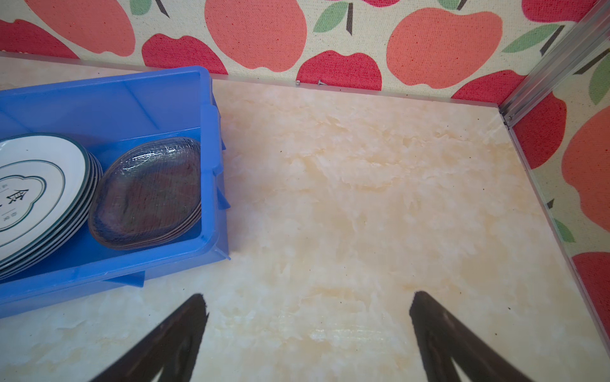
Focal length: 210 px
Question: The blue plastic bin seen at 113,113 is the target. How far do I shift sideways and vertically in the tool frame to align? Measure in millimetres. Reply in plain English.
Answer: To center the blue plastic bin seen at 113,113 on the tool axis, the gripper moves 277 millimetres to the left and 34 millimetres up.

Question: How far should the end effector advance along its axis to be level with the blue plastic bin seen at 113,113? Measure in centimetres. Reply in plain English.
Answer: The approach depth from the fingertips to the blue plastic bin seen at 113,113 is about 25.6 centimetres.

